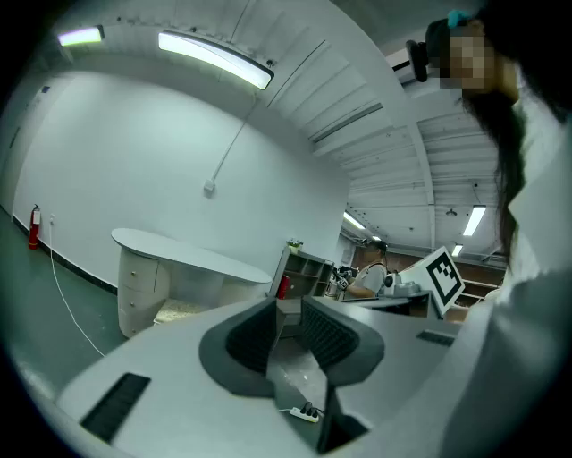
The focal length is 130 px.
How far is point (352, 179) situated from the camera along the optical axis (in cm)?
229.7

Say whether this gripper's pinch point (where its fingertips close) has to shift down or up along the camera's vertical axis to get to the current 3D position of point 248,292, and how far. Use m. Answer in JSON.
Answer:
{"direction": "down", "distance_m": 0.394}

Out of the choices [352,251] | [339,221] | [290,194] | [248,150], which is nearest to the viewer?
[248,150]

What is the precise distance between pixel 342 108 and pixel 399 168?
47.75 inches

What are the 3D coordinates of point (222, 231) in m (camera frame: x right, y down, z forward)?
(-0.624, 0.025, 1.259)

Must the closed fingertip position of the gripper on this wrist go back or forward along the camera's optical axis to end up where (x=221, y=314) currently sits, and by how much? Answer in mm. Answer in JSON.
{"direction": "back", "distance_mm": 39}

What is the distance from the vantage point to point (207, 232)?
1.186 meters

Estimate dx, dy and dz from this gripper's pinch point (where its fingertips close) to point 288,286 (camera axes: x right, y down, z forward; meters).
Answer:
(0.017, 0.659, 1.466)

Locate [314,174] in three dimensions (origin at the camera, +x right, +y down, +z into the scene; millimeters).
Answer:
(395, -762, 1807)

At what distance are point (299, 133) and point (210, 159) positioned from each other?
4.092 ft

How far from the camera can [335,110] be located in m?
1.196

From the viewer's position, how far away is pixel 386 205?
101.13 inches

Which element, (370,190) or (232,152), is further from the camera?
(370,190)

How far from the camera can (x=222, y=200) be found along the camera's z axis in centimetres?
124.0

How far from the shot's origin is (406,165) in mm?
1427

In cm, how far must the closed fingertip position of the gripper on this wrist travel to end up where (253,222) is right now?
135.6

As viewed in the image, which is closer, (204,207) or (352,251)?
(204,207)

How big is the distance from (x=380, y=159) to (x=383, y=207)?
1487 millimetres

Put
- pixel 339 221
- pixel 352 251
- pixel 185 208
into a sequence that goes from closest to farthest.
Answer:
pixel 185 208, pixel 339 221, pixel 352 251

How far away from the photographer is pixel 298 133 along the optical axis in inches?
64.72

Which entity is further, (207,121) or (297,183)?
(297,183)

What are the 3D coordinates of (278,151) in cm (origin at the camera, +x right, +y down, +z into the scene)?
(-9.5, -94.1, 150.9)

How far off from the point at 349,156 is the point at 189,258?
90.53 inches

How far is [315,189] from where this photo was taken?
1.833 meters

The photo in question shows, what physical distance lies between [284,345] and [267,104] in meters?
3.145

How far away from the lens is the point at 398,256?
4.229m

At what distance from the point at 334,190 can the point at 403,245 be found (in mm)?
4302
